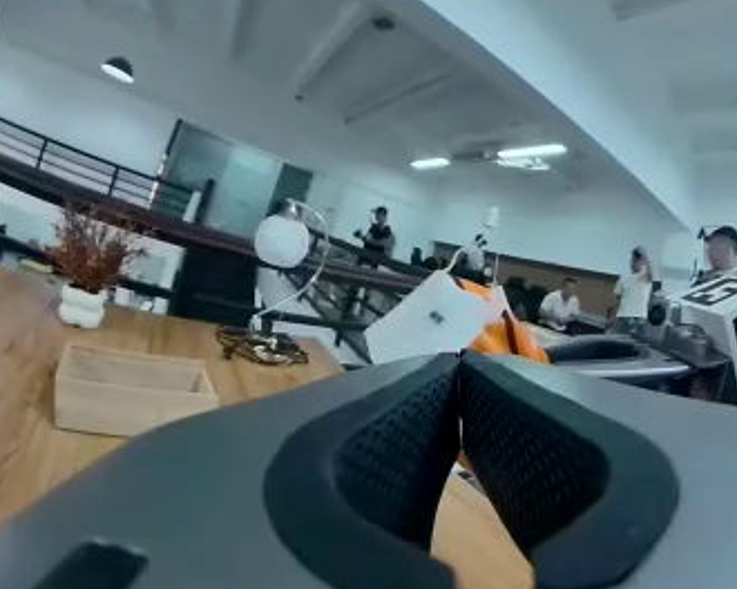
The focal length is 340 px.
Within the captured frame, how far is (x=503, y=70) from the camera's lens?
1.648 meters

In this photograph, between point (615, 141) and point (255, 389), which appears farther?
point (615, 141)

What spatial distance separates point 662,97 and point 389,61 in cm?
407.8

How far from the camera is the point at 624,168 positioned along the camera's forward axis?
2410 mm

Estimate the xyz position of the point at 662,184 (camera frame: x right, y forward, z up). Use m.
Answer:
(3.391, 2.842, 1.081)

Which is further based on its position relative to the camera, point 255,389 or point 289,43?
point 289,43

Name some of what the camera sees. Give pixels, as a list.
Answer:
- holder [132, 389]

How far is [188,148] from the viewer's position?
704.3 cm

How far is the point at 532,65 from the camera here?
5.498ft

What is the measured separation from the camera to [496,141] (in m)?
5.464

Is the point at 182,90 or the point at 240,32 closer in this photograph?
the point at 240,32

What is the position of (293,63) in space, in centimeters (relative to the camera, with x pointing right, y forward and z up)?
(-163.9, 546.3, 422.2)

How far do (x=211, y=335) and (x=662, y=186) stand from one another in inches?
174.11

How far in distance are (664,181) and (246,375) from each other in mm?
4509

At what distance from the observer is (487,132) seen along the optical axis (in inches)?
219.96

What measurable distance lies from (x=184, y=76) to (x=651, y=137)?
8.408 metres

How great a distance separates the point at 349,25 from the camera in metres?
3.663

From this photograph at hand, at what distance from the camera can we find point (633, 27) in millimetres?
2010
